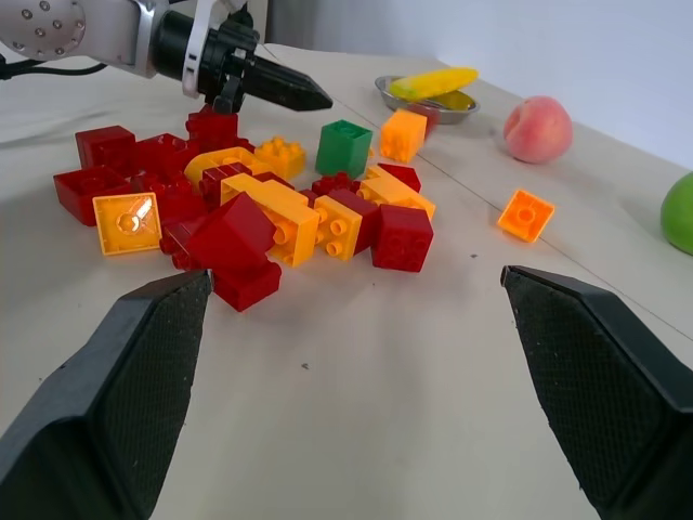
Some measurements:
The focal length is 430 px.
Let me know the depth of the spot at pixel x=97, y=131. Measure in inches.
about 11.2 inches

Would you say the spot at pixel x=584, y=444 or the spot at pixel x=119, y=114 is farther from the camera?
the spot at pixel x=119, y=114

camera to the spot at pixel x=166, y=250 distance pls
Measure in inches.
about 9.4 inches

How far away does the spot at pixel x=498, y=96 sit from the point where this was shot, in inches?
about 28.0 inches

